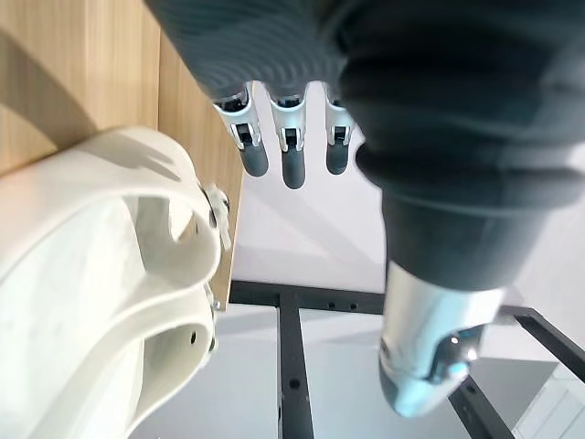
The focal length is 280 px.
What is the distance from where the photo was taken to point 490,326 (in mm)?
496

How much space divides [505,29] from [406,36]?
1.6 centimetres

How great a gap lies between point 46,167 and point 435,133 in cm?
14.4

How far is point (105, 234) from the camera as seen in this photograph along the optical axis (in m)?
0.120

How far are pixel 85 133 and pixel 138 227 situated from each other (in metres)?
0.071

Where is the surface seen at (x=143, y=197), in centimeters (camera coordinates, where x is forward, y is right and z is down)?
(12.9, -7.4, -1.4)

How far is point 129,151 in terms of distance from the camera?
0.132 metres

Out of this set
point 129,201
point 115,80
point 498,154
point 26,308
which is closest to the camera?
point 498,154

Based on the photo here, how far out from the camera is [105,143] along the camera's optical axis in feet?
0.445

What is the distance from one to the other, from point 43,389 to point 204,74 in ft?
0.419

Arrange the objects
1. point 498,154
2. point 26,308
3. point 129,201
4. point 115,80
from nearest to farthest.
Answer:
point 498,154
point 26,308
point 129,201
point 115,80

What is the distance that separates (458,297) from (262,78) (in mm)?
73

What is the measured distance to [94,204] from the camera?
10.7 centimetres

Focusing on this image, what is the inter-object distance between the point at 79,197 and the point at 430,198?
0.113 meters

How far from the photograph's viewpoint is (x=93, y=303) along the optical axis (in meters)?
0.121

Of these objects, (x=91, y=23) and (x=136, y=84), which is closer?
(x=91, y=23)

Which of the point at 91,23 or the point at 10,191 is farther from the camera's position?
the point at 91,23

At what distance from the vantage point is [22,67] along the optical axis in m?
0.110

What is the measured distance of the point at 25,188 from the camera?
10.0cm

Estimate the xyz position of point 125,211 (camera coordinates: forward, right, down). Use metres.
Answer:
(0.129, -0.082, -0.007)

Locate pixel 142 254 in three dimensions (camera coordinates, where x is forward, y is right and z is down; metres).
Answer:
(0.143, -0.082, 0.014)

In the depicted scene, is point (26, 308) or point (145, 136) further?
point (145, 136)

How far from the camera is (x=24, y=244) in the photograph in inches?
3.15
